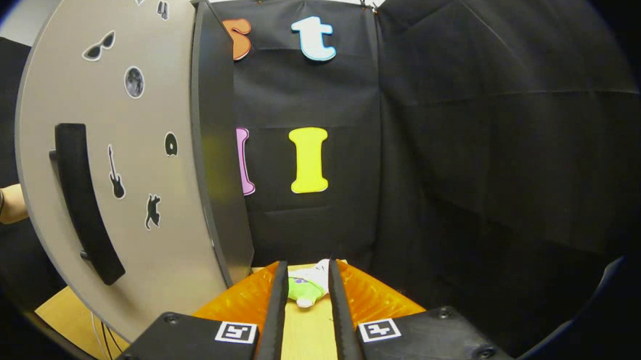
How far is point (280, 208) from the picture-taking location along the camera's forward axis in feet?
3.351

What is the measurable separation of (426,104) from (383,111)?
28.2 centimetres

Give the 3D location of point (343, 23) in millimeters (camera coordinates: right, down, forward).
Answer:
(133, -894, 933)

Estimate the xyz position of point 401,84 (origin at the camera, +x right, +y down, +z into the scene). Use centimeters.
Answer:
(35.9, -45.9, 89.0)

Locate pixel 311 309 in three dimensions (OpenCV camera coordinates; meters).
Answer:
(-0.019, 0.418, 0.567)

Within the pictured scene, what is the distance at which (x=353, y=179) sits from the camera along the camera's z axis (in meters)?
1.083

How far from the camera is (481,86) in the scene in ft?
1.699

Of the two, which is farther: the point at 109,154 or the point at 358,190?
the point at 358,190

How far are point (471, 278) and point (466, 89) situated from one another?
2.305ft

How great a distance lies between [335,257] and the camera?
3.791 ft

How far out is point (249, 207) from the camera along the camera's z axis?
0.985 meters

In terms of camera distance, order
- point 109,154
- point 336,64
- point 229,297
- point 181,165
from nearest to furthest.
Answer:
point 229,297, point 109,154, point 181,165, point 336,64

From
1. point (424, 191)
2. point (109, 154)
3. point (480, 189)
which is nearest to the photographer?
point (109, 154)

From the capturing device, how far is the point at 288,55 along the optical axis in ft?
2.918

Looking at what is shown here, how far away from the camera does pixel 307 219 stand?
1067mm

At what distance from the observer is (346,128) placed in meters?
1.026

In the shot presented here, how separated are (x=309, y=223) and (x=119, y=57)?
1.015 meters

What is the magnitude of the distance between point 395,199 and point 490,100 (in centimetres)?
65.8

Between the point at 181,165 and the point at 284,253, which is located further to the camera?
the point at 284,253

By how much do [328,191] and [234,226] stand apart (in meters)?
0.543

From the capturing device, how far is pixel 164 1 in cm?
20.3

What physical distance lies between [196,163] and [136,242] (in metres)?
0.246

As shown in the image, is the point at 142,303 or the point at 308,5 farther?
the point at 308,5
